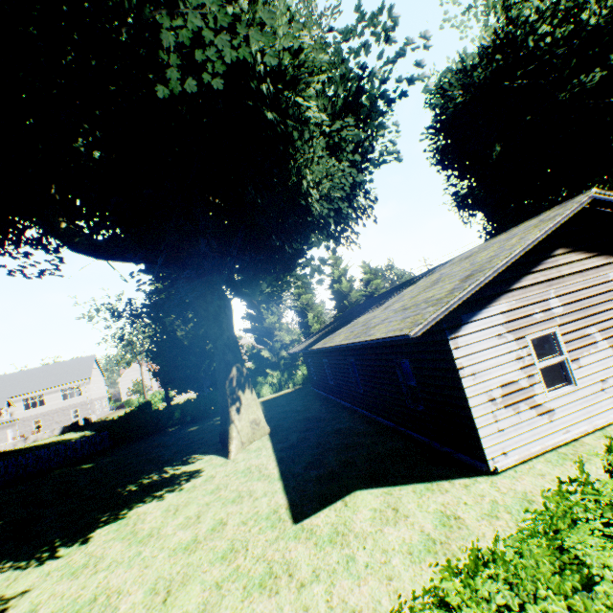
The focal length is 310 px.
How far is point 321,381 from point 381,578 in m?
17.2

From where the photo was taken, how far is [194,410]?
27.2 m

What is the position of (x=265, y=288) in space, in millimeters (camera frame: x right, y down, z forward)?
(-2934, -1277, 22094)

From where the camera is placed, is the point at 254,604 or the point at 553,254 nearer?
the point at 254,604

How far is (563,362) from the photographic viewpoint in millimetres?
7840

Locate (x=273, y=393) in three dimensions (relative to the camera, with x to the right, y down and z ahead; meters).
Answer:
(-3.32, 8.70, 30.77)

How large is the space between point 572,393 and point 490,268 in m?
3.89

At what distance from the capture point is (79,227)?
1702cm

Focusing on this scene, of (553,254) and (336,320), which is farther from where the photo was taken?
(336,320)

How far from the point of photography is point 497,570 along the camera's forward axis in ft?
8.28

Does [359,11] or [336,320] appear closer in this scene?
[359,11]

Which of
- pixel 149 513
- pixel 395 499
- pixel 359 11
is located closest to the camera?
pixel 395 499

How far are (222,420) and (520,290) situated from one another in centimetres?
1366

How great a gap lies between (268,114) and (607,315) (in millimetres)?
10435

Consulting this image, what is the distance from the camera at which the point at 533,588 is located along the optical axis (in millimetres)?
2271

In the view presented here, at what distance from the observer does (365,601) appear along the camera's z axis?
4.59 m

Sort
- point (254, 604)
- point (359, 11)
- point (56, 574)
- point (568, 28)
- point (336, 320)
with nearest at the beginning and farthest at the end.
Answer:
point (254, 604)
point (56, 574)
point (359, 11)
point (568, 28)
point (336, 320)

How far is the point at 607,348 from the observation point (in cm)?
808

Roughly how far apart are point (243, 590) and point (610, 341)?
10.4 m

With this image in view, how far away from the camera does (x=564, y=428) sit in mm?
7445

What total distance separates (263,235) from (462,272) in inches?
354

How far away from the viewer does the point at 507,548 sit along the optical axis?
2918mm

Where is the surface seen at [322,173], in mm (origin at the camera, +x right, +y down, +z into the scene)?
(533, -4470, 10328)
